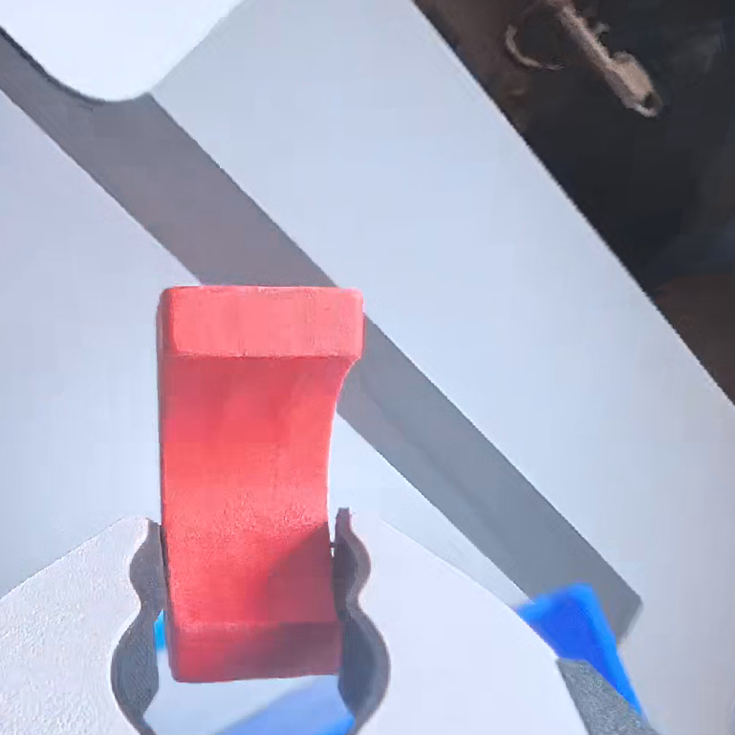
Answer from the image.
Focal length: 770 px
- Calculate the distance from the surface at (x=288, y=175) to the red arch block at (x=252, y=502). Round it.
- 27 cm.
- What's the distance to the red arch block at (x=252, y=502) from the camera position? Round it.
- 13 cm.
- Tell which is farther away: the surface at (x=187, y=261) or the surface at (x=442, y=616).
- The surface at (x=187, y=261).
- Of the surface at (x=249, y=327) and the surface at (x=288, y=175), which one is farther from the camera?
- The surface at (x=288, y=175).
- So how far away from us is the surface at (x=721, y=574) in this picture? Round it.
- 46 cm.
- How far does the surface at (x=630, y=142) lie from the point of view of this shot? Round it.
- 168 cm.
